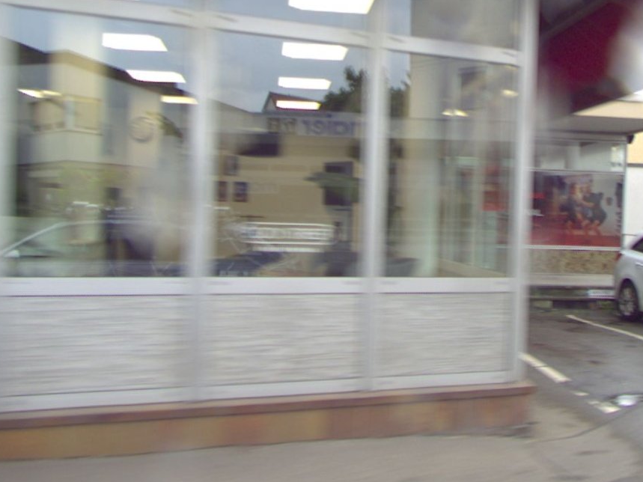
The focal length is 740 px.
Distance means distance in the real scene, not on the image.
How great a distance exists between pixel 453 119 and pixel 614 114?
8.09 metres

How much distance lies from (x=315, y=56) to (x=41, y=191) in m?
3.13

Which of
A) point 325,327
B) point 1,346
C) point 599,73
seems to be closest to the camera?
point 1,346

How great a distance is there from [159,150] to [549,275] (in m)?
8.34

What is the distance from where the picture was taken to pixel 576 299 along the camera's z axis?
43.3 ft

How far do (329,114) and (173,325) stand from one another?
8875 millimetres

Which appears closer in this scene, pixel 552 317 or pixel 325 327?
pixel 325 327

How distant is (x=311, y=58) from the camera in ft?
14.5

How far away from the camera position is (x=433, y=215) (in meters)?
6.77

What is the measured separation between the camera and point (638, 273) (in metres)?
11.5

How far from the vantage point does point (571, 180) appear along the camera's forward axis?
51.2 feet

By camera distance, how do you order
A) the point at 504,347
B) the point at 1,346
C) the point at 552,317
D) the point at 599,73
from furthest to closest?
the point at 552,317 > the point at 504,347 > the point at 599,73 > the point at 1,346

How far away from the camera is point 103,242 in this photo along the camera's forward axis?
6.70 m

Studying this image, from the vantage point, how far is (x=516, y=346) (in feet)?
27.8

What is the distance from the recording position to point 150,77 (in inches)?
387

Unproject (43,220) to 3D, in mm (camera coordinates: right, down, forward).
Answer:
(-2233, -158, 6101)

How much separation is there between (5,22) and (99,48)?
255cm

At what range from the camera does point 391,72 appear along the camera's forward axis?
464 cm

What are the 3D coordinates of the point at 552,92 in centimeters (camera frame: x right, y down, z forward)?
(240, -148, 762)

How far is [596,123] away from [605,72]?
9.12 meters

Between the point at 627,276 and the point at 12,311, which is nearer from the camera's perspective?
the point at 12,311

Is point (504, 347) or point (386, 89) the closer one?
point (386, 89)

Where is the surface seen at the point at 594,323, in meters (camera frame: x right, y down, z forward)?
(4.05, 1.18, 10.82)
